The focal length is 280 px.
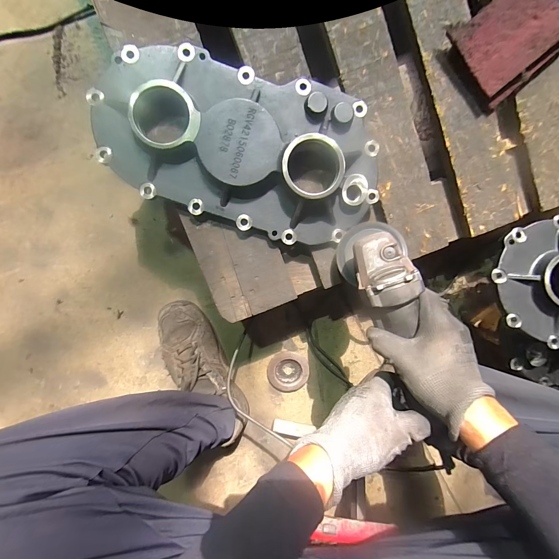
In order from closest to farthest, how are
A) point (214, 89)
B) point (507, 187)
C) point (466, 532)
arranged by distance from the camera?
point (466, 532) → point (214, 89) → point (507, 187)

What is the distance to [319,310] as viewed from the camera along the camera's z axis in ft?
1.949

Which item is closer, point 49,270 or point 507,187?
point 507,187

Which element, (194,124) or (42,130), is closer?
(194,124)

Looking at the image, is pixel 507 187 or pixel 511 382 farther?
pixel 507 187

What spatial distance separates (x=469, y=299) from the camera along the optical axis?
2.004 feet

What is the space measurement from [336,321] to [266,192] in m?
0.322

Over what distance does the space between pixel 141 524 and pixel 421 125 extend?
72.5 cm

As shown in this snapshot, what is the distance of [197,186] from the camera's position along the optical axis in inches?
15.83

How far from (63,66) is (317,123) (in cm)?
47.5

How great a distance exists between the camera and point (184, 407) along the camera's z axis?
423mm

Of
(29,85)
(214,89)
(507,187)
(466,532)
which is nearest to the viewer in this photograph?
(466,532)

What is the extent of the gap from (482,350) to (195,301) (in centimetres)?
63.0

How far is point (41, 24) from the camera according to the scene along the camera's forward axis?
48.1cm

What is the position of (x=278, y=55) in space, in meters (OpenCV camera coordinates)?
(-0.002, -0.320, 0.402)

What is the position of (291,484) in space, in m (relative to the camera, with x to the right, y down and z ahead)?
(0.011, 0.175, 0.240)

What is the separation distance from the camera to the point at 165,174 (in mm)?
399

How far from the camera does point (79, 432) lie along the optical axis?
0.270 meters

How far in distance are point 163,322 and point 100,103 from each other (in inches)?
13.81

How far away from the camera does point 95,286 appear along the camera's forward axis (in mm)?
553

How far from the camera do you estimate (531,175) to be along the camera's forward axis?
0.454 m

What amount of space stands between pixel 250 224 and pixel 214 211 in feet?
0.178

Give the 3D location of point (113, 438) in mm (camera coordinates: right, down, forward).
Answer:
(-171, 164, 289)
